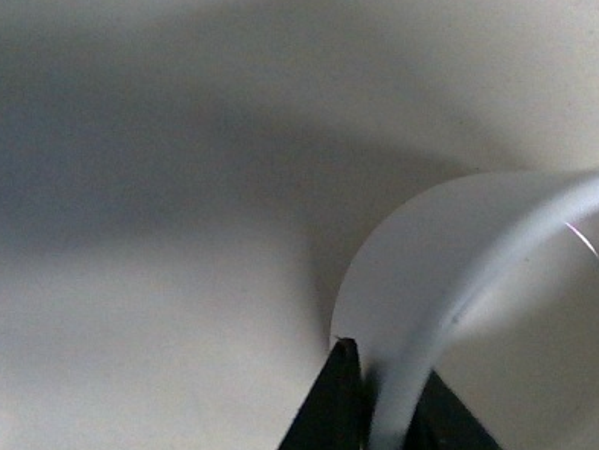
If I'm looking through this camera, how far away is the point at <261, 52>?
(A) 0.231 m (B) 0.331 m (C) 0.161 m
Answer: (C)
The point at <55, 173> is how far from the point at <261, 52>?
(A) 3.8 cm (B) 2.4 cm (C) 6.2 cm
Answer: (C)
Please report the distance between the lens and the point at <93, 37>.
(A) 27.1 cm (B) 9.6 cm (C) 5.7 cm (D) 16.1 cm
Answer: (D)
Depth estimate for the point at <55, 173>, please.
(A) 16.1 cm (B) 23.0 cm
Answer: (A)
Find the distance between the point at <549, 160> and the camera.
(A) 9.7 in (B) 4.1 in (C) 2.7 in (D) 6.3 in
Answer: (D)
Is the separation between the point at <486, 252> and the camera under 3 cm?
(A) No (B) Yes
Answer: (A)
